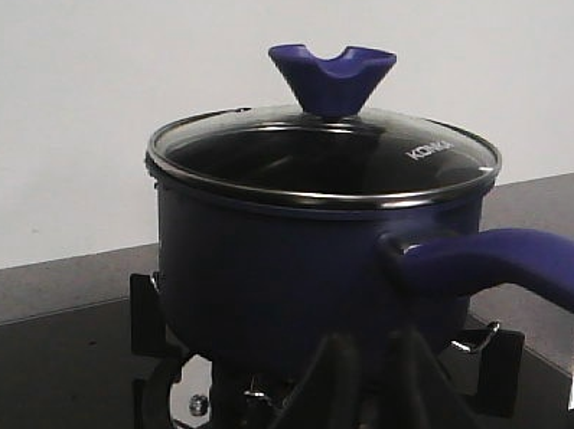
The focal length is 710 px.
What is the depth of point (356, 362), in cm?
9.8
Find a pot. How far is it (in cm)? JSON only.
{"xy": [289, 271], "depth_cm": 28.1}
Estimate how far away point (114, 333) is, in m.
0.46
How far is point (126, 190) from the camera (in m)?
0.57
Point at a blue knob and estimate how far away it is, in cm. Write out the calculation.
Pixel: (332, 75)
Edges: (329, 119), (332, 58)
Span in the image = √((332 - 329)² + (119 - 58)²) = 61 px
Actual span ≈ 2.9 cm
Depth = focal length · actual span / span in the image = 710 · 2.9 / 61 = 33.8 cm
